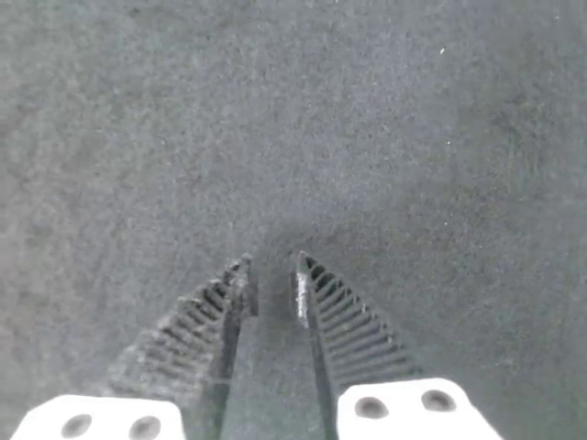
Q1. More than 300 millimetres between the camera and the surface at (492, 179)?
A1. no

Q2. Tell me how far it is between the surface at (515, 275) and the surface at (226, 135). Use millimetres. No need to be exact. Don't use digits.
A2. one hundred thirteen millimetres

Q3. How far from the camera would you say the surface at (144, 169) is? Use millimetres. No need to be exact. Don't use digits.
A3. one hundred thirty-five millimetres

